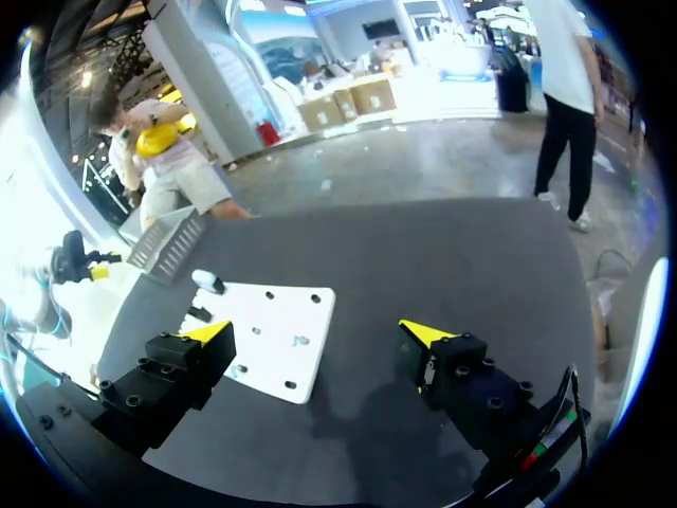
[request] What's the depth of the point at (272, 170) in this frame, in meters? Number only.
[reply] 2.581
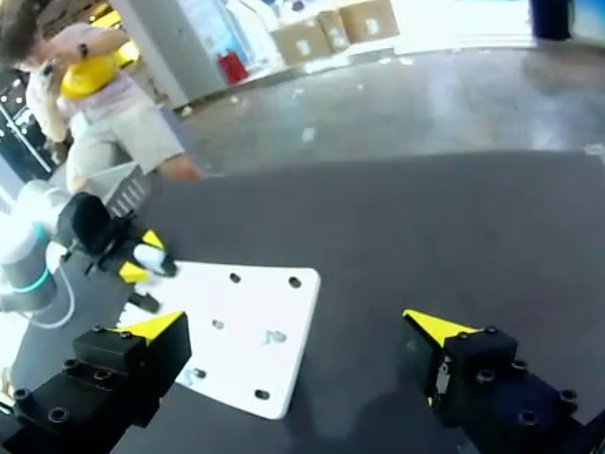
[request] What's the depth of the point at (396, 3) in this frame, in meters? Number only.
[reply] 2.397
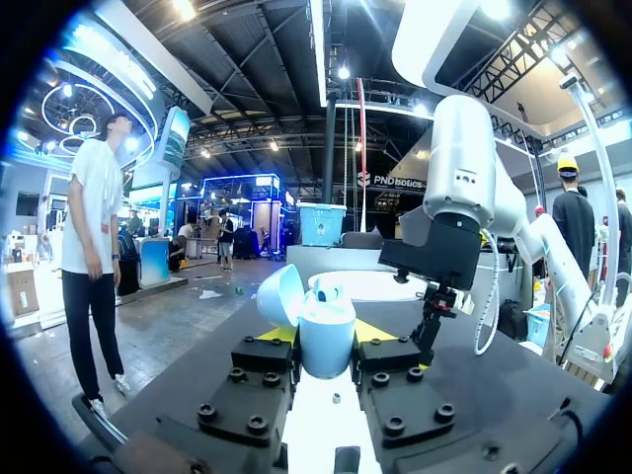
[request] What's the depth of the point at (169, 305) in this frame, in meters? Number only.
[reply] 1.851
